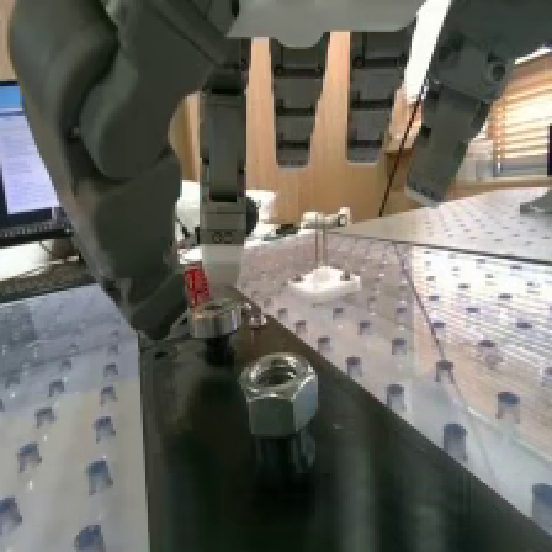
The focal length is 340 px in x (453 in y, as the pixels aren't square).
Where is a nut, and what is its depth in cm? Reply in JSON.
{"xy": [279, 393], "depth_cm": 8.0}
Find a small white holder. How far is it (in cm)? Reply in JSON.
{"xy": [324, 284], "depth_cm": 22.2}
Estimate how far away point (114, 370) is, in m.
0.17
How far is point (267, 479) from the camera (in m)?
0.08
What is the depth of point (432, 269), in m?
0.24
